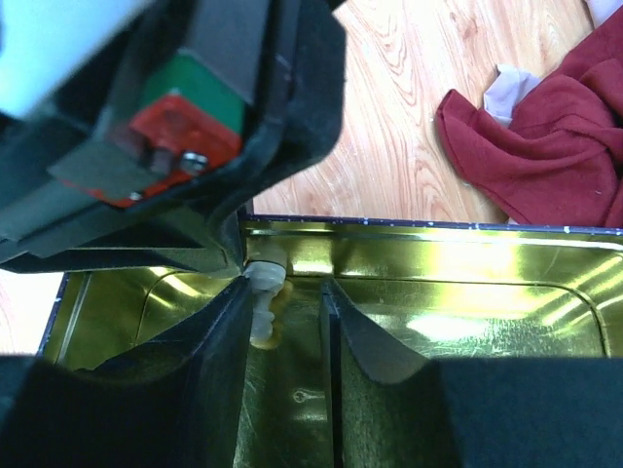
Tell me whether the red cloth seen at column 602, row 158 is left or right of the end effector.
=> Right
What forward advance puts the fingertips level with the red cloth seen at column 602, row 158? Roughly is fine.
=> ~0.14 m
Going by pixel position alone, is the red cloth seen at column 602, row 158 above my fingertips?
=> Yes
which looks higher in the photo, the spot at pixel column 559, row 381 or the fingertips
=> The fingertips
